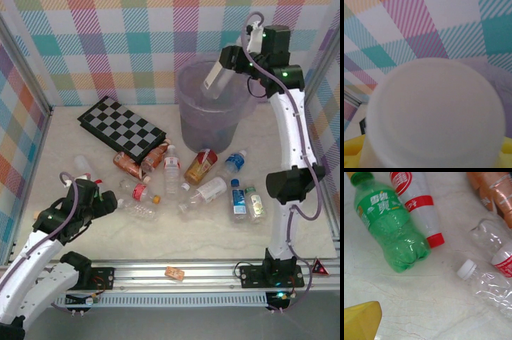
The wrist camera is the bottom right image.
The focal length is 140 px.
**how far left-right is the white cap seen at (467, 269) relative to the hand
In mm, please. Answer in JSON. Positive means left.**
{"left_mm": -32}

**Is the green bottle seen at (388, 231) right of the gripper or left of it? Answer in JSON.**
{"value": "left"}

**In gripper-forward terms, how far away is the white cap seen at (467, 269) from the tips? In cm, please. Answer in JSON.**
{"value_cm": 10.9}

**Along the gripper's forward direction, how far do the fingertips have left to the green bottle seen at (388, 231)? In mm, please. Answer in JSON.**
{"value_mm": 95}

